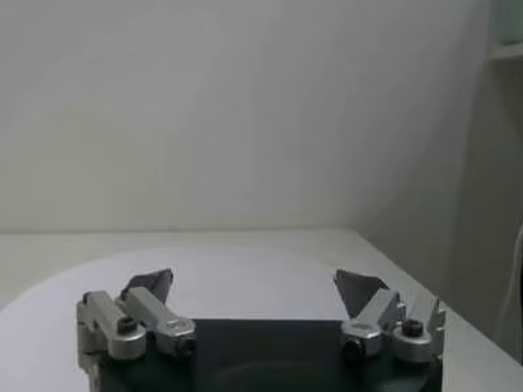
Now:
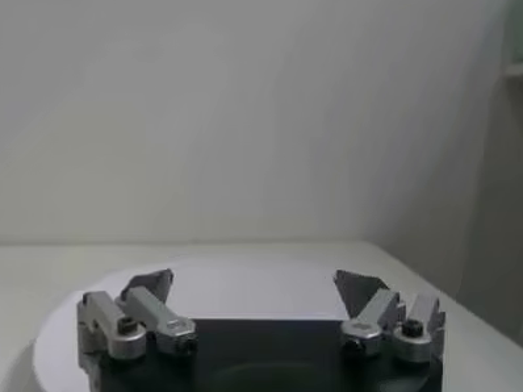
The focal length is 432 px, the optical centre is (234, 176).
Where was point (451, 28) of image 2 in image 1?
[434, 9]
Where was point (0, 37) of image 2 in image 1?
out of view
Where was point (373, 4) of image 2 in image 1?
out of view
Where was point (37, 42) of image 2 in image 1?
[5, 26]
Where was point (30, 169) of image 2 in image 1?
[2, 156]
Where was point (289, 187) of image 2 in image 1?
[268, 174]
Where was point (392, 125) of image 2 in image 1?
[373, 110]
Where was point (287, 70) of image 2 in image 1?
[264, 54]
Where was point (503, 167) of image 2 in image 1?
[487, 153]
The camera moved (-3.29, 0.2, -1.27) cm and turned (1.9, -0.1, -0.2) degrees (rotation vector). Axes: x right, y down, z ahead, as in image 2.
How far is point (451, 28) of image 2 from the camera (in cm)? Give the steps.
In image 1: (434, 9)
Lens distortion: small
With the camera's turn undone = (434, 9) rotated by (-1.9, 0.1, 0.2) degrees = (433, 26)
Disparity in x = 433 - 451 = -18 px
Pixels from centre = 433 - 234 = 199 px
Depth = (focal length * move right - pixels from centre * move ahead) / disparity = (432 * (-3.29) - 199 * (-1.27)) / (-18) = (-1421.28 - (-252.73)) / (-18) = -1168.55 / (-18) = 64.9 cm
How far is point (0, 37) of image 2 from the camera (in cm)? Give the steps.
In image 1: out of view, so can't triangulate
Depth: about 59.4 cm
